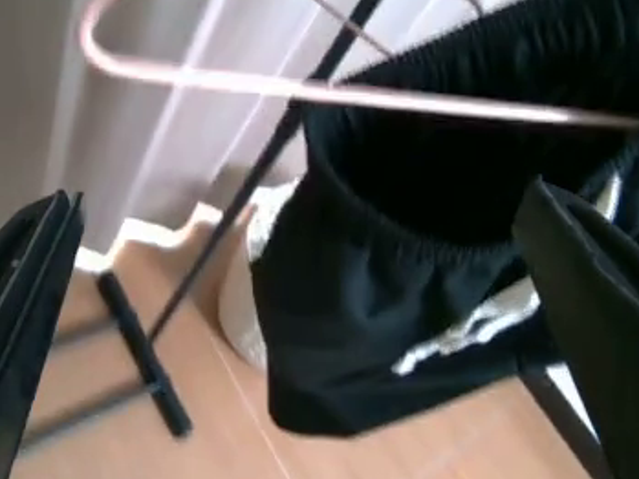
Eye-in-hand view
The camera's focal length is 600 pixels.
Question: Please tell me the depth of the surface at (216, 128) as seen from the camera. Roughly is fine.
Answer: Roughly 1116 millimetres.

Question: Tell me how far into the scene the surface at (237, 463) sits, measured from the camera. Roughly is fine.
Answer: I'd say 1341 millimetres.

Question: Find the difference in distance from the camera, the surface at (184, 150) versus the surface at (70, 48). Roughly is fine.
Answer: About 326 millimetres further away.

Question: Could you check which is nearer to the camera, the surface at (191, 211) or the surface at (72, 143)?
Answer: Closer: the surface at (72, 143)

